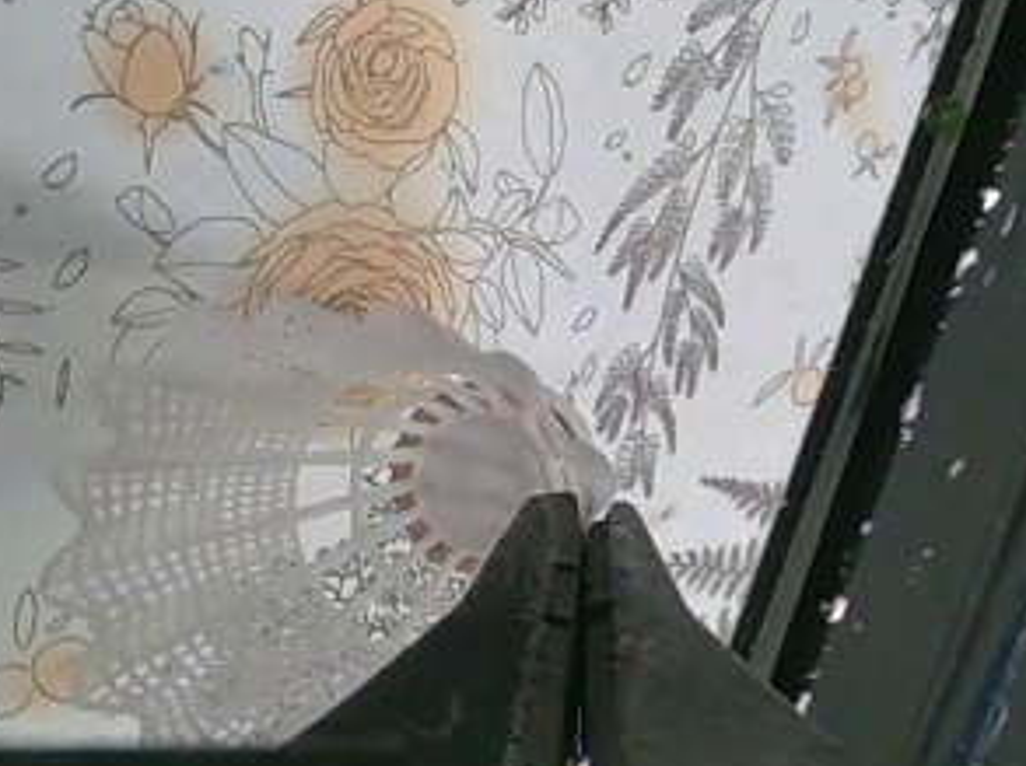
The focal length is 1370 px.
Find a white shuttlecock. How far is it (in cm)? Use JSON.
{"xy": [306, 480], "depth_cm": 24.1}
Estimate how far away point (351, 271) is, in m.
0.237
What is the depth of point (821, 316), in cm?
28.9
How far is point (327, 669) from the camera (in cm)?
25.1
